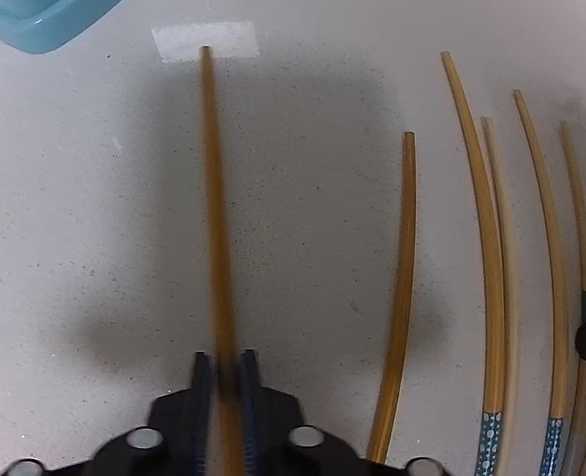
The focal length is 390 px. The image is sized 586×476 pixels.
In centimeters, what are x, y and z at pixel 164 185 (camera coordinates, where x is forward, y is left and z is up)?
(13.3, 4.6, 2.0)

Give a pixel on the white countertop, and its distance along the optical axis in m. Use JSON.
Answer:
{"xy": [37, 239], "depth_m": 0.122}

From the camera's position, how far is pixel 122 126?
135mm

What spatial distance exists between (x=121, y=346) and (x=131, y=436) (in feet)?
0.19

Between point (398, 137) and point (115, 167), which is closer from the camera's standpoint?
point (115, 167)

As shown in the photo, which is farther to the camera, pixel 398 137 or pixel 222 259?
pixel 398 137

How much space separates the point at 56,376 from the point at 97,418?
2.2 centimetres

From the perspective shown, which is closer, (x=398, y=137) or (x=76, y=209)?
(x=76, y=209)

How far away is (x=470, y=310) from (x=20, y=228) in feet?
0.60

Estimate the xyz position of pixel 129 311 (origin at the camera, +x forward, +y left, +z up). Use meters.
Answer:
(0.123, 0.056, -0.025)

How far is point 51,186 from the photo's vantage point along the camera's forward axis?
4.96 inches

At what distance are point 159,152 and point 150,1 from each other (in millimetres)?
83

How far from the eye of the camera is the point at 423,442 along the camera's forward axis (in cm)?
13.2

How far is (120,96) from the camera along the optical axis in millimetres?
137

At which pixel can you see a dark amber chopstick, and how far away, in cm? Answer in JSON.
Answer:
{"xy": [215, 216], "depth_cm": 13.4}

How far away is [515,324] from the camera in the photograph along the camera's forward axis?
14.7 cm

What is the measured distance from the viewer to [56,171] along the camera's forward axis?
0.13m

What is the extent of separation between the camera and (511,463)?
138 mm

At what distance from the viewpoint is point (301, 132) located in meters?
0.15
